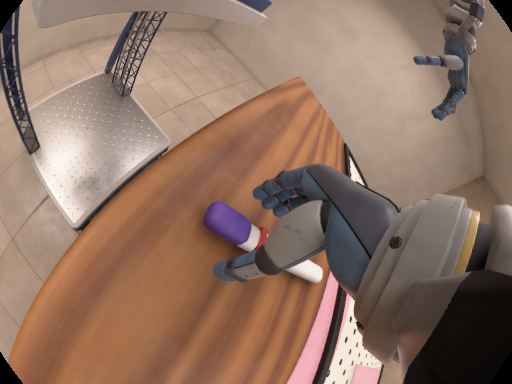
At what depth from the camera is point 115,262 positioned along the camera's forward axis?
100 mm

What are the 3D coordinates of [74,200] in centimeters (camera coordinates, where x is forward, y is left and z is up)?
(41.0, 63.8, -3.0)

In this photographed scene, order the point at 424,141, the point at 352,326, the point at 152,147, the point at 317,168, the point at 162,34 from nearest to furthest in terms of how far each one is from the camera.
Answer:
the point at 317,168 < the point at 352,326 < the point at 152,147 < the point at 162,34 < the point at 424,141

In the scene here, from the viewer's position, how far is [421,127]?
5.045 feet

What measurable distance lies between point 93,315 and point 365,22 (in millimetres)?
2557

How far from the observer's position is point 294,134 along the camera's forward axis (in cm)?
38.4

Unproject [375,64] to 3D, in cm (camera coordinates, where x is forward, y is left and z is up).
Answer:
(138.3, -135.4, 144.5)

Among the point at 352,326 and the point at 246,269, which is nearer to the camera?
the point at 246,269

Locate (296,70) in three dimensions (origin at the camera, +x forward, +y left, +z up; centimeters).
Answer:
(182.2, -49.0, 146.9)

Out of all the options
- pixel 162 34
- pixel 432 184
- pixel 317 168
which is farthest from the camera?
pixel 432 184

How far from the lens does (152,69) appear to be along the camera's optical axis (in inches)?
39.46

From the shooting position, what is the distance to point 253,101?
0.313m

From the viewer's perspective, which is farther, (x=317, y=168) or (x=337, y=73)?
(x=337, y=73)

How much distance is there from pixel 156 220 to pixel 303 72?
231.5cm

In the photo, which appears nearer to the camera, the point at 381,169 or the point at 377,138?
the point at 377,138

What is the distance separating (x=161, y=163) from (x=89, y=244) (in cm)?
9.8

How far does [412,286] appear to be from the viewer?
25 mm

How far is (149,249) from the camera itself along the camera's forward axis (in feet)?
0.404

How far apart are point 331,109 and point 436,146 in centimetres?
163.1

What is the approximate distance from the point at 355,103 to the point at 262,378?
2.428m

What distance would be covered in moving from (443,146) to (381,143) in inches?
40.45

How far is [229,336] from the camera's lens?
0.450 feet

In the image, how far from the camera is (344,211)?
0.217 ft
